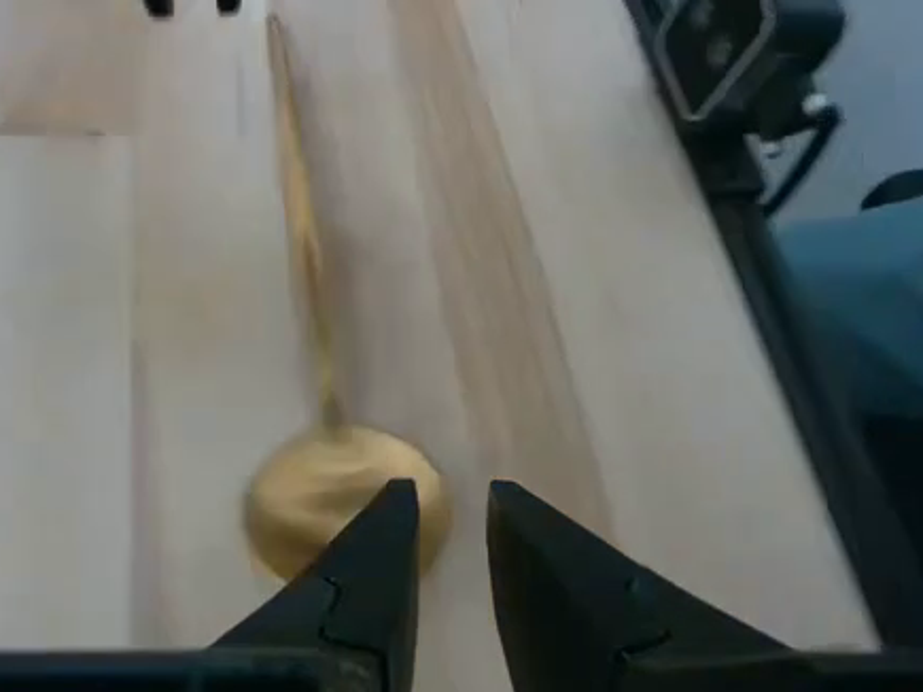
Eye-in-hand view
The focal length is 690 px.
Aligning the TCP with the gold spoon requires a shift to the left.
The gold spoon lies ahead of the gripper tips, along the gripper axis, by 2.0 inches.
